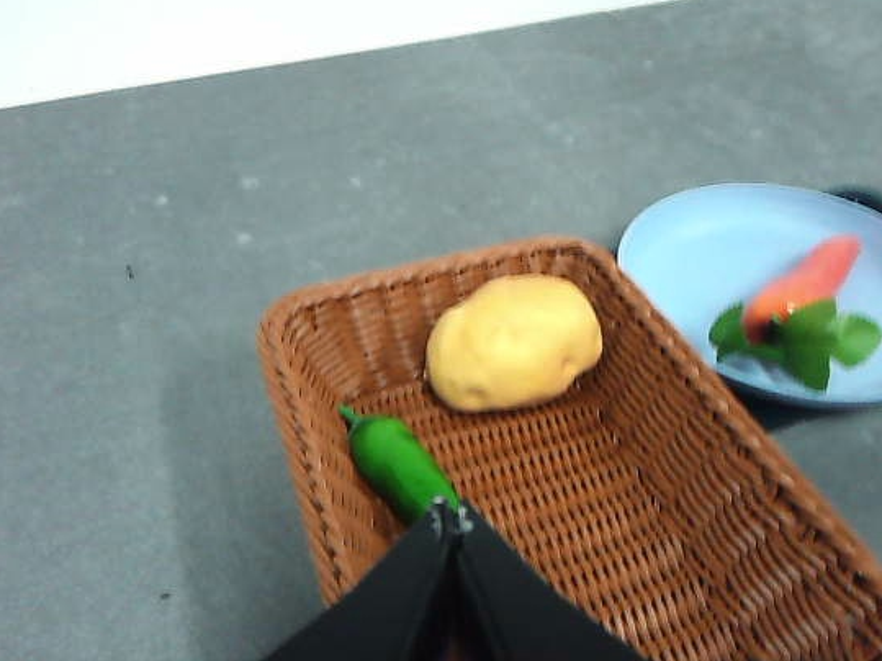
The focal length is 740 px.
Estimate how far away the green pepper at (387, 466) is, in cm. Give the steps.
Physical span ≈ 2.9 cm
Opposite edges: (369, 482), (417, 441)
Apparent span = √((417 - 369)² + (482 - 441)²) = 63 px
Depth = focal length × physical span / apparent span = 740 × 2.9 / 63 = 34.1 cm
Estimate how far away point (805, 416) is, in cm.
40.9
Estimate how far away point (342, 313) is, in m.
0.393
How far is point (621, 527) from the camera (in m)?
0.344
